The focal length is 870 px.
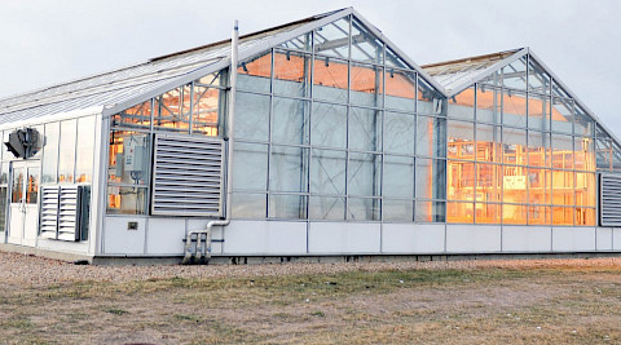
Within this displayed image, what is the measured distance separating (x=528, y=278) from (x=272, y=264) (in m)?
6.55

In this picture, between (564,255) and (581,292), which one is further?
(564,255)

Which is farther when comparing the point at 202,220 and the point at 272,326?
the point at 202,220

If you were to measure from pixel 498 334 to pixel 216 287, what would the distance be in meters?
5.93

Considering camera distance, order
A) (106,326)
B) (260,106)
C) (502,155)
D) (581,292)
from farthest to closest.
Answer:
(502,155), (260,106), (581,292), (106,326)

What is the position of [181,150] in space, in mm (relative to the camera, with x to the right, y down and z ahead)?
(-3193, -551, 21580)

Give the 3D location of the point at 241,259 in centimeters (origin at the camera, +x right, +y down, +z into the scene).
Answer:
(-179, 223, 2266)

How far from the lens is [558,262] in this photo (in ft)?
91.7

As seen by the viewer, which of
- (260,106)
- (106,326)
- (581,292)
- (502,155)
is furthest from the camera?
(502,155)

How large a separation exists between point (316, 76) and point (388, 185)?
4.02 meters

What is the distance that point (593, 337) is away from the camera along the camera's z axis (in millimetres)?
14674

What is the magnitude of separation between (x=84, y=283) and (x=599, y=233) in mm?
21228

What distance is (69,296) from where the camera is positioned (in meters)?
15.7

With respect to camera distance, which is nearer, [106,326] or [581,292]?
[106,326]

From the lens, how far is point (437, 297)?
1794cm

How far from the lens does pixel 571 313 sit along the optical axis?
16949mm

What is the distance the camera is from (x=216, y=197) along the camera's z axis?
22175 mm

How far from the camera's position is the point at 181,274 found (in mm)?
19262

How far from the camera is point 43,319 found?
1357 cm

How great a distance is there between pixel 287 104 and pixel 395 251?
5658 millimetres

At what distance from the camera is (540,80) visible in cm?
3073

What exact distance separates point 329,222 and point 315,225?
0.51 m

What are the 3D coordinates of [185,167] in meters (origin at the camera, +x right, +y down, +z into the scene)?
(-3.10, -0.13, 21.62)
